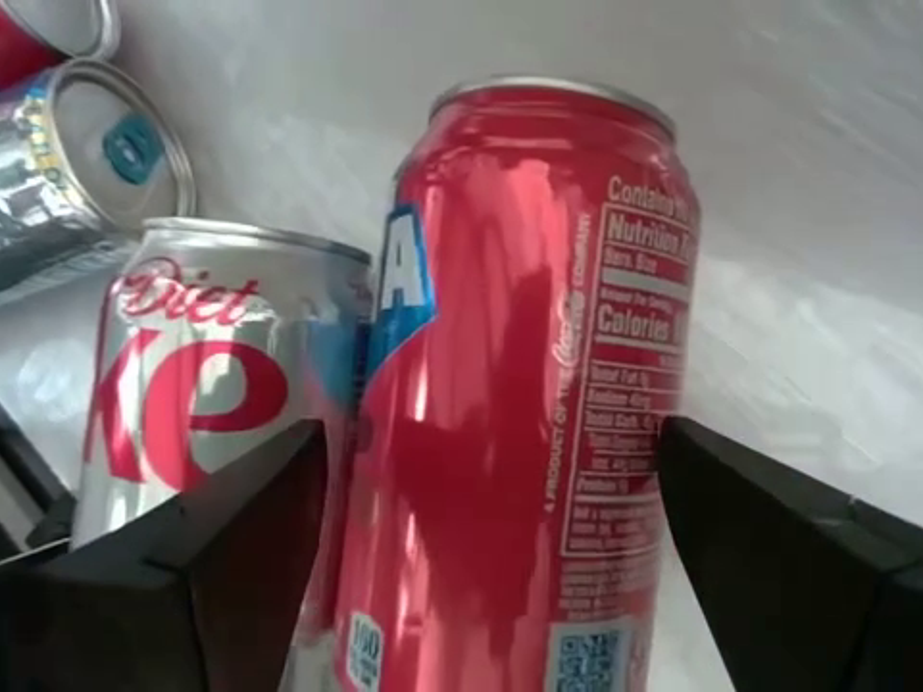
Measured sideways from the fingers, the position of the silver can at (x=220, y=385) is 2.1 in to the left.
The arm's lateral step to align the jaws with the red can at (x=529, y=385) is 0.1 in to the right.
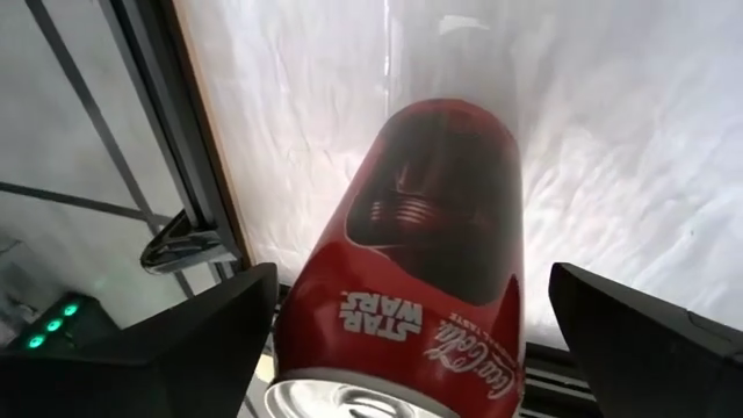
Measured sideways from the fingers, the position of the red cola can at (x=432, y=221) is 0.2 in to the right.
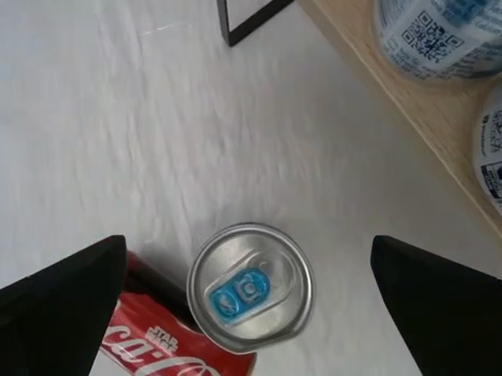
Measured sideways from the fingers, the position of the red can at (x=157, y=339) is 1.8 in to the left.
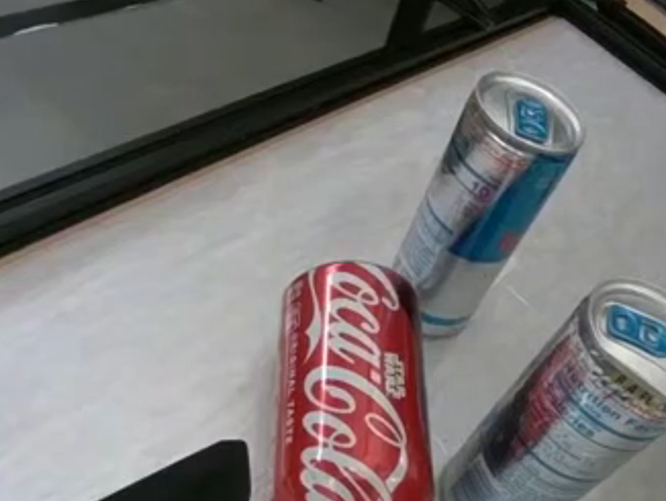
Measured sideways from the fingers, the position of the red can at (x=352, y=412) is 1.4 in to the left.
